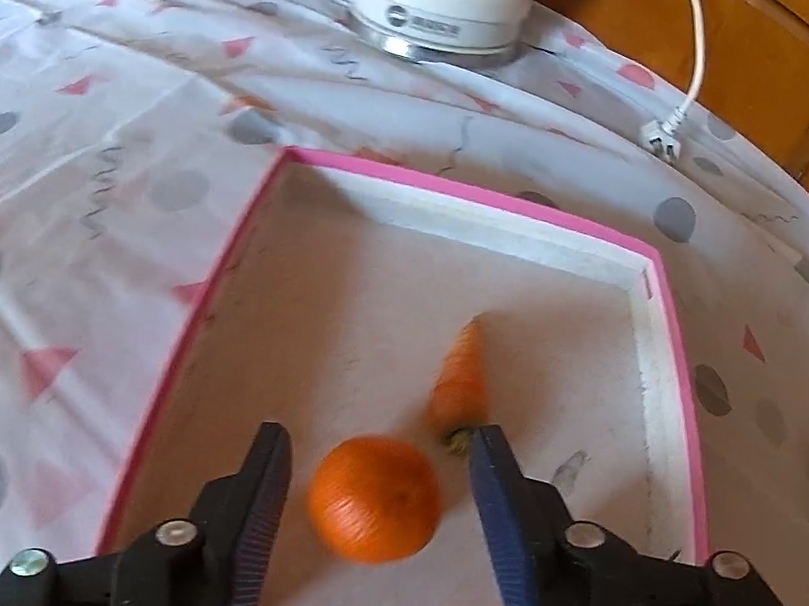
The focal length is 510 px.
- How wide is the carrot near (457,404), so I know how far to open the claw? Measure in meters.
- 0.018m
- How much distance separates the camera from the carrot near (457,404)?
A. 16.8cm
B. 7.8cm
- A
